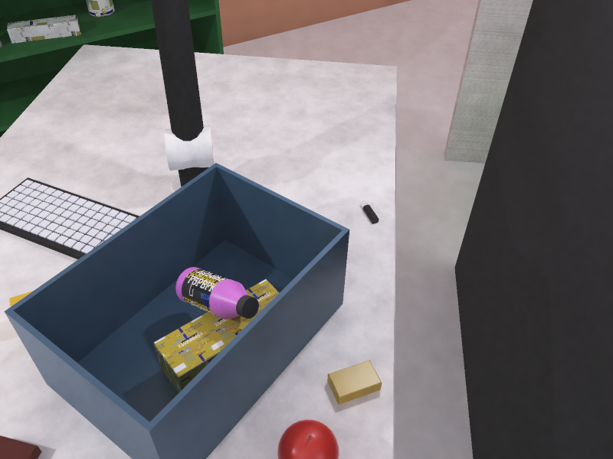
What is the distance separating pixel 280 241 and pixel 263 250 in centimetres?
5.9

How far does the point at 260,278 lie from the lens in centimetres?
95.5

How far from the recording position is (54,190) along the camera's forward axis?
1.093 m

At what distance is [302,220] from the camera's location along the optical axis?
0.847m

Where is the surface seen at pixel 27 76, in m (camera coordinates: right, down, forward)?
(-0.890, -0.489, 1.785)

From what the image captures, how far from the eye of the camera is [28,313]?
28.10 inches

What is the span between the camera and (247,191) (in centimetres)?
89.1

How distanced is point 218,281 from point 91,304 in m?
0.188

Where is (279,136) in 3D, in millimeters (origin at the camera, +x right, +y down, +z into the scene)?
(-61, -210, 1264)

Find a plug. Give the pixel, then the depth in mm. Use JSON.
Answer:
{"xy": [369, 212], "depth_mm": 1064}

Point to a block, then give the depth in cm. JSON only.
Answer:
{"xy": [354, 382], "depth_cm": 79.3}

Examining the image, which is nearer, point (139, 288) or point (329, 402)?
point (329, 402)

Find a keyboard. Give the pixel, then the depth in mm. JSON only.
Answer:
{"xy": [59, 218], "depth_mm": 1035}

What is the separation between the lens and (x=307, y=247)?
0.878m

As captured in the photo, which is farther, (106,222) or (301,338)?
(106,222)

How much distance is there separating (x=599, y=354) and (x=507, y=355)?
469mm

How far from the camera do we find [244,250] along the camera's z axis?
1.002 m

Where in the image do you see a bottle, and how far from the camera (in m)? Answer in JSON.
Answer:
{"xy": [215, 294], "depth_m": 0.773}

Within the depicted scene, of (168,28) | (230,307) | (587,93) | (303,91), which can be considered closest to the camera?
(230,307)

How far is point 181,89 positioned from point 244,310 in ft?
1.360

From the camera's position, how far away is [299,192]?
1.125 meters
